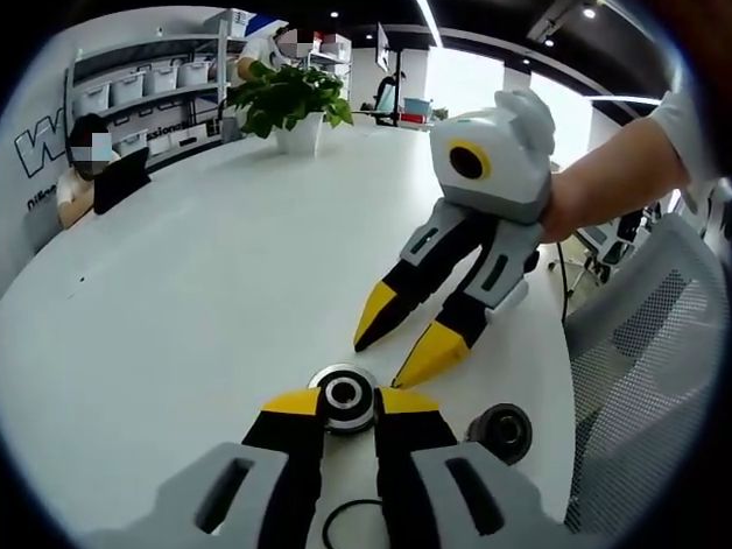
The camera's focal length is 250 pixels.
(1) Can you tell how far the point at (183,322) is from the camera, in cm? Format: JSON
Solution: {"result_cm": 16.7}
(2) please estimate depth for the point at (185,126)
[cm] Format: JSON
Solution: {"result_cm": 177.1}
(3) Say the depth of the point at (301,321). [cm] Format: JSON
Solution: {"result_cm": 18.5}
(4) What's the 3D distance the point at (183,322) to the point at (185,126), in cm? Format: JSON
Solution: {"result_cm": 291.3}
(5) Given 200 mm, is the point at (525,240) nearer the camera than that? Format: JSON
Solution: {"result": true}
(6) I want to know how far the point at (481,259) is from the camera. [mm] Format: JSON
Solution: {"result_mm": 143}
